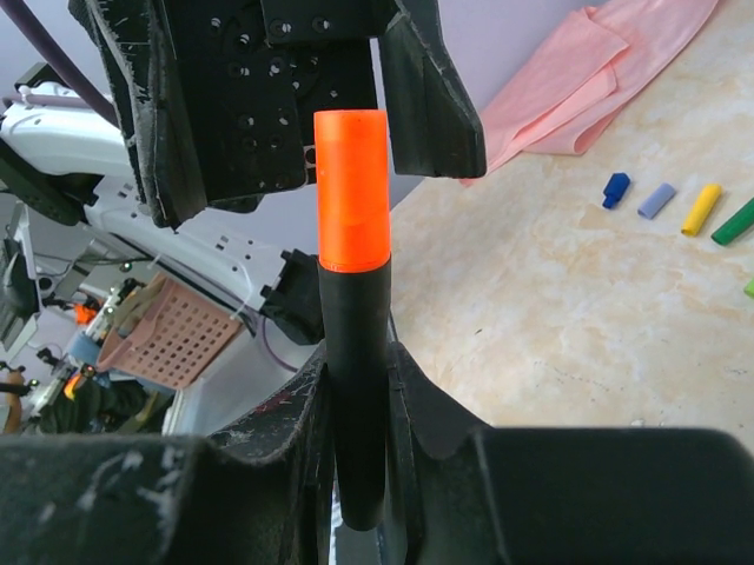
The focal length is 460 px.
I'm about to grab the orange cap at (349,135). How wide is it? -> 1.5 centimeters.
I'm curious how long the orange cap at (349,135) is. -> 3.2 centimeters.
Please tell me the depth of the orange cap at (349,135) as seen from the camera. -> 8.9 centimeters.
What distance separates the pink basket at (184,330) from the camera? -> 89.9 centimeters.
